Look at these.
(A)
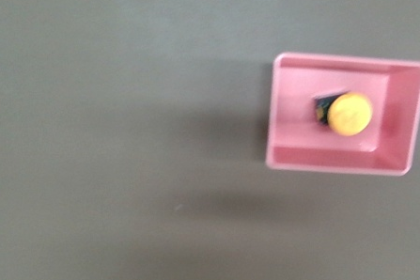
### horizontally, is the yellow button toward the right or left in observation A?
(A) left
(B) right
(B)

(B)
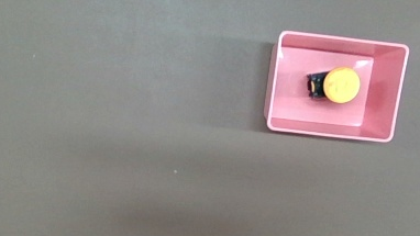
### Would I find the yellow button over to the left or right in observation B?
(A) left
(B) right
(B)

